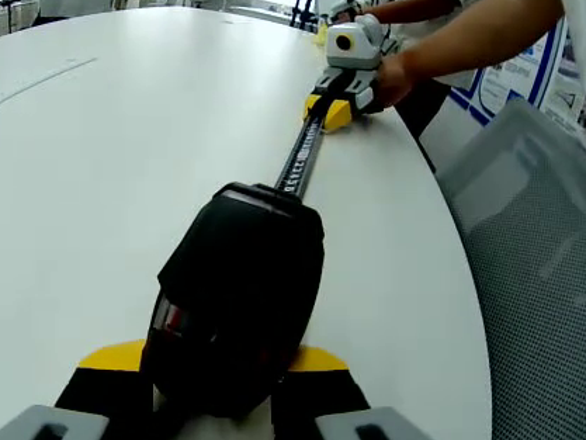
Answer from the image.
Prompt: What depth would a depth sensor at the camera report for the spot at pixel (349, 312)?
Response: 17.7 cm.

Prompt: Do you think the spot at pixel (374, 405) or the spot at pixel (56, 369) is closer to the camera?
Response: The spot at pixel (56, 369).

Prompt: Estimate how far from the lens the spot at pixel (477, 160) is.
Response: 34.9 cm.

Prompt: I need to know: is the spot at pixel (4, 115) nearer the camera than the spot at pixel (429, 68) is?
Response: Yep.

